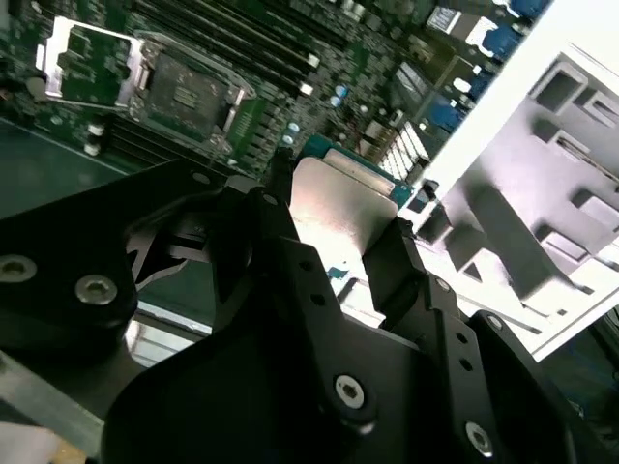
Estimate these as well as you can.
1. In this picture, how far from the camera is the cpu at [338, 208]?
143 millimetres
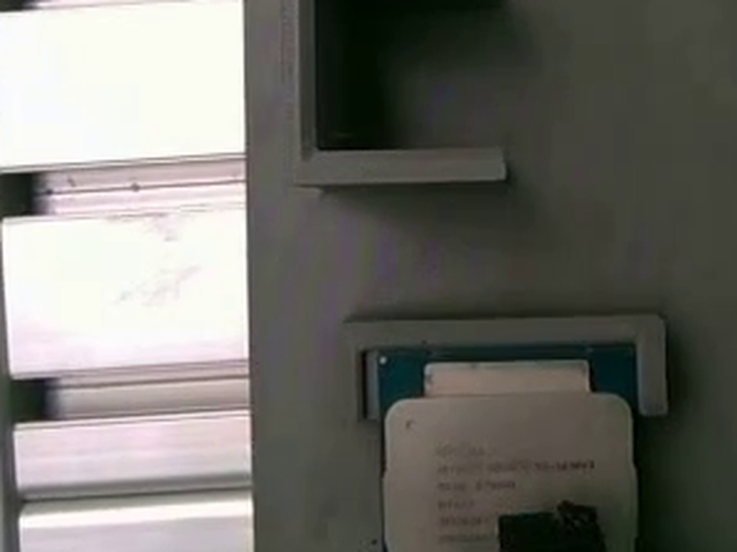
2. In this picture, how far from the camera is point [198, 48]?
192 millimetres
